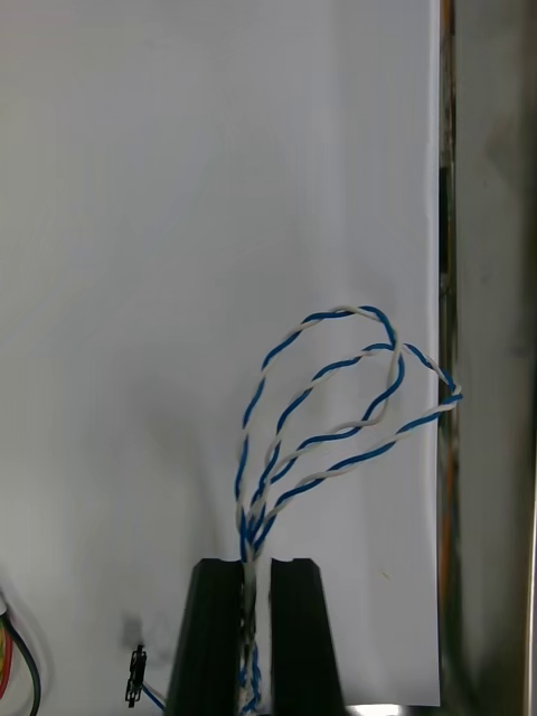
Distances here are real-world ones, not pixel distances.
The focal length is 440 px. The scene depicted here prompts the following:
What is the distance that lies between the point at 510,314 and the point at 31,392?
0.420 feet

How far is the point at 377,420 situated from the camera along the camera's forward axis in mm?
132

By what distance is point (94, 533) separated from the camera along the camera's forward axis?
132 millimetres

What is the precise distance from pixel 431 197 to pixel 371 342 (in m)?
0.043

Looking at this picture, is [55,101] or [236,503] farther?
[236,503]

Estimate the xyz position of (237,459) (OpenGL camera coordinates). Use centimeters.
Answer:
(-0.6, -3.0, -13.1)

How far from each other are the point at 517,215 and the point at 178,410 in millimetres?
100

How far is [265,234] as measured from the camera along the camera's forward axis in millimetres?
119

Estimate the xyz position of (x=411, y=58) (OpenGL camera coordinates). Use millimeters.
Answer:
(39, 77, -112)

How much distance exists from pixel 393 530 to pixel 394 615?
0.033 meters

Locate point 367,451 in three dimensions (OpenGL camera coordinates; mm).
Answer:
(33, -29, -134)

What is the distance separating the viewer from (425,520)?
14.1 cm

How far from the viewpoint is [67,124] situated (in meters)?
0.109

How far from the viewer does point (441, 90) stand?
0.373ft

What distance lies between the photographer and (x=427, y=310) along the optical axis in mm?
127

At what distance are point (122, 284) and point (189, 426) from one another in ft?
0.144

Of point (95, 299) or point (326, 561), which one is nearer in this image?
point (95, 299)

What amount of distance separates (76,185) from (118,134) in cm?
1.6

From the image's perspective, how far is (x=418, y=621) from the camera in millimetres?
149

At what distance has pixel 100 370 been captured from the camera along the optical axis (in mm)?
122
